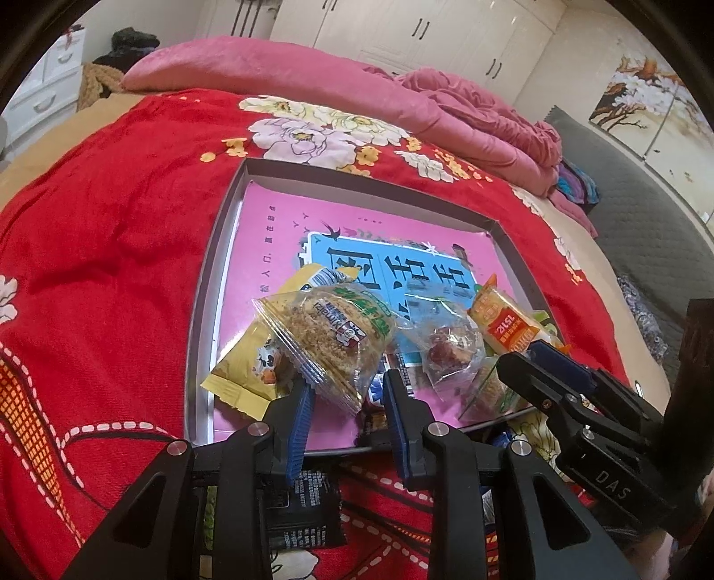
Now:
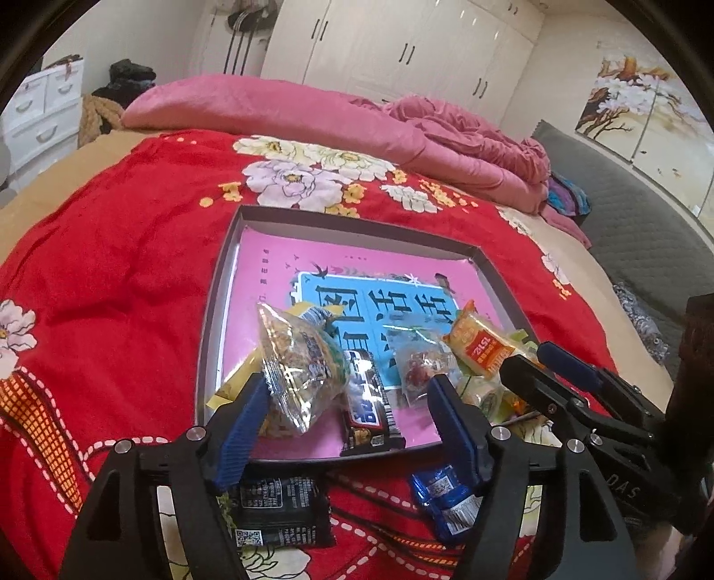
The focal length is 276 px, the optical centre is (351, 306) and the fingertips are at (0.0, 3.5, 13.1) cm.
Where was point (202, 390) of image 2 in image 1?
[194, 365]
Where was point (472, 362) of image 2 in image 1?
[494, 342]
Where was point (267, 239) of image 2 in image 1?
[274, 195]
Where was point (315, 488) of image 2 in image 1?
[327, 483]
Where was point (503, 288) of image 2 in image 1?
[521, 266]
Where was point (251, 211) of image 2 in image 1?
[257, 165]
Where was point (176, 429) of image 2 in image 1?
[164, 412]
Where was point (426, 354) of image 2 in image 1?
[452, 329]
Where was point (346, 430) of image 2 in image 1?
[362, 414]
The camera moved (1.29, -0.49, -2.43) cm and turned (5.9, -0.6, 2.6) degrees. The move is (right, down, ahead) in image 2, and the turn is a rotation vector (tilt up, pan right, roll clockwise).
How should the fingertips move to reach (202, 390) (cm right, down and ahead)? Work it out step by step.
Match in image 1: (194, 365)
Lens distortion: too large to triangulate
Depth ≈ 12.9 cm
Right of the camera ≈ -8.1 cm
Down from the camera ≈ 4.6 cm
From the fingertips = (right, down, depth) - fingertips = (-8.1, 4.6, 12.9) - (0.0, 3.5, 13.1) = (-8.1, 1.1, -0.2) cm
Between the fingers? no
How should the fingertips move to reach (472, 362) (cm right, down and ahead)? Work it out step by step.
Match in image 1: (494, 342)
Lens distortion: too large to triangulate
Depth ≈ 20.9 cm
Right of the camera ≈ 9.9 cm
Down from the camera ≈ 4.7 cm
From the fingertips = (right, down, depth) - fingertips = (9.9, 4.7, 20.9) - (0.0, 3.5, 13.1) = (9.9, 1.2, 7.8) cm
Between the fingers? no
